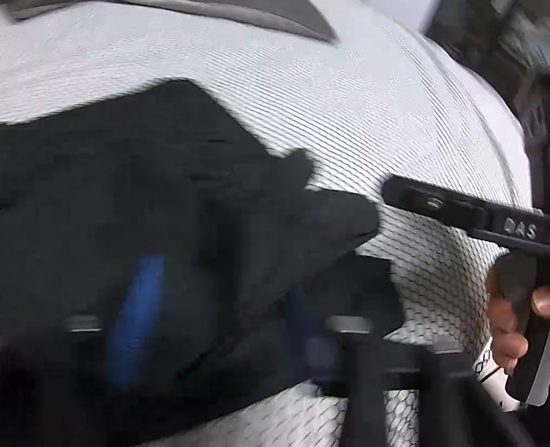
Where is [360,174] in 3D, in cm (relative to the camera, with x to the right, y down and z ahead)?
(11.0, -5.9, 41.2)

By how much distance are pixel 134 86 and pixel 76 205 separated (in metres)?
0.22

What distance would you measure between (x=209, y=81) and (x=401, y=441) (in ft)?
1.58

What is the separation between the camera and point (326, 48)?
24.87 inches

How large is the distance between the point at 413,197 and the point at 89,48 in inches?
18.89

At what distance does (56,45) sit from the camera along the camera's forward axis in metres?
0.38

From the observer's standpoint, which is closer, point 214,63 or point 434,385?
point 434,385

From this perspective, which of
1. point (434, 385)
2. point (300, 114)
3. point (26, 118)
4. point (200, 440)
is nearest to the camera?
point (434, 385)

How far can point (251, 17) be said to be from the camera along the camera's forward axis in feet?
1.97

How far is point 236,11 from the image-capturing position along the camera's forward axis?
584mm

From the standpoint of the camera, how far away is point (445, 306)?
311 mm

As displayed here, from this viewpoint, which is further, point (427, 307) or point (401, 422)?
point (427, 307)

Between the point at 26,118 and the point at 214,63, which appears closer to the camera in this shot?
the point at 26,118

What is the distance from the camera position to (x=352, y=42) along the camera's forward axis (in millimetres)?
701

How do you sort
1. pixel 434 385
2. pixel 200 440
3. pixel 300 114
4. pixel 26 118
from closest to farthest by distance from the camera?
pixel 434 385, pixel 200 440, pixel 26 118, pixel 300 114

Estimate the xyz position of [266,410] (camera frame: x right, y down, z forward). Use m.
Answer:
(0.000, 0.125, 0.198)

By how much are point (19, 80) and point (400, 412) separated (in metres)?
0.56

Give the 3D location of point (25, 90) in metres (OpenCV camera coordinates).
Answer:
(-0.309, -0.161, 0.305)

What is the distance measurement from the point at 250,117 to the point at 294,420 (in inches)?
13.70

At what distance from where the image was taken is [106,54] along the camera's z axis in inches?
15.71

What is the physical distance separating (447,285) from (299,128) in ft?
0.90

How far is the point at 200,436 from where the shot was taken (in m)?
0.17

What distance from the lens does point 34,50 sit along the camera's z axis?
1.156 ft
